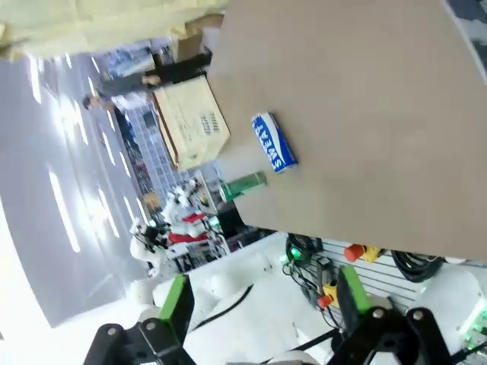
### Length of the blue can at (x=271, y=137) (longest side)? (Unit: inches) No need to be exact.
5

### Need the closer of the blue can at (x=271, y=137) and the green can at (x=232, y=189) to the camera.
blue can

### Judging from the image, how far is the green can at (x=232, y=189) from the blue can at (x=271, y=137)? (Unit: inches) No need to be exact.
9

